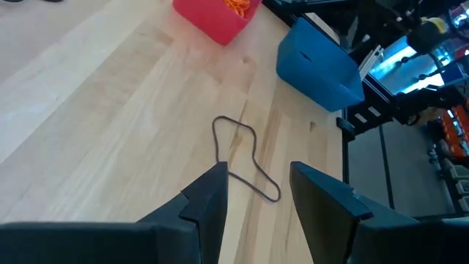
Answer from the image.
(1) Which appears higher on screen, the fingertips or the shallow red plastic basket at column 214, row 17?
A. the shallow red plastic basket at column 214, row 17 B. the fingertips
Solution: A
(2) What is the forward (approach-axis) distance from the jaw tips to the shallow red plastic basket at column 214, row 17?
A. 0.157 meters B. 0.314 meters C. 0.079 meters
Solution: B
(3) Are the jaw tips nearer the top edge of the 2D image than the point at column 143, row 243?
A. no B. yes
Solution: B
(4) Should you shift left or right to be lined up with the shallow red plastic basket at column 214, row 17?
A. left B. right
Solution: A
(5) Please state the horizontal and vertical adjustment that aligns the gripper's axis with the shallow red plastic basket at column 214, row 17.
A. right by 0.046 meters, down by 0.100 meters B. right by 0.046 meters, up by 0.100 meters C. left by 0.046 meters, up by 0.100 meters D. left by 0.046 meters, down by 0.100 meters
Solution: C
